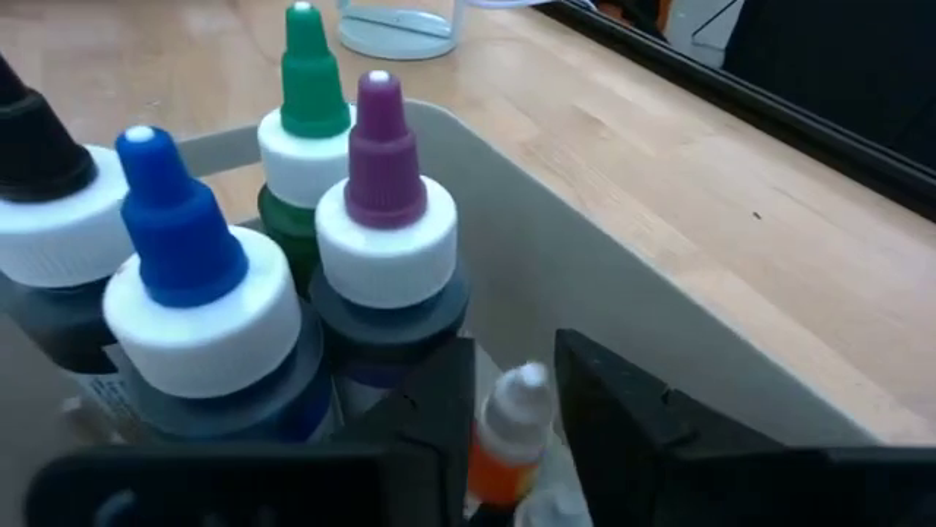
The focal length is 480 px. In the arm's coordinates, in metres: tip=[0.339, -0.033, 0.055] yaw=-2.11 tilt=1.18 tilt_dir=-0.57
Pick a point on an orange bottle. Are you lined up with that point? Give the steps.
Orange bottle: pixel (515, 417)
Going straight down, the gripper lands at: (490, 475)
Gap right in the image ≈ 0.000 m
Gap up in the image ≈ -0.013 m (as if seen from straight overhead; perspective puts the point's pixel above the landing spot)
Image right, in the arm's axes = (cos(yaw), sin(yaw)) = (cos(-2.11), sin(-2.11)) = (-0.513, -0.858)
Image up, in the arm's axes = (-sin(yaw), cos(yaw)) = (0.858, -0.513)
Move = gap right × image right + gap up × image up = 0.000 × (-0.513, -0.858) + (-0.013) × (0.858, -0.513) = (-0.011, 0.007) m
Target = tip + move = (0.339, -0.033) + (-0.011, 0.007) = (0.328, -0.026) m
Length of the move = √((-0.011)² + 0.007²) = 0.013 m
Lined up (within 0.02 m)? 0.013 < 0.02, so yes
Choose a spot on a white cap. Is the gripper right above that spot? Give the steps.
White cap: pixel (202, 350)
Going straight down, the gripper lands at: (490, 475)
Gap right in the image ≈ -0.053 m
Gap up in the image ≈ -0.023 m (as if seen from straight overhead; perspective puts the point's pixel above the landing spot)
Image right, in the arm's axes = (cos(yaw), sin(yaw)) = (cos(-2.11), sin(-2.11)) = (-0.513, -0.858)
Image up, in the arm's axes = (-sin(yaw), cos(yaw)) = (0.858, -0.513)
Move = gap right × image right + gap up × image up = -0.053 × (-0.513, -0.858) + (-0.023) × (0.858, -0.513) = (0.007, 0.057) m
Target = tip + move = (0.339, -0.033) + (0.007, 0.057) = (0.346, 0.024) m
Length of the move = √(0.007² + 0.057²) = 0.057 m
Lined up (within 0.02 m)? 0.057 ≥ 0.02, so no
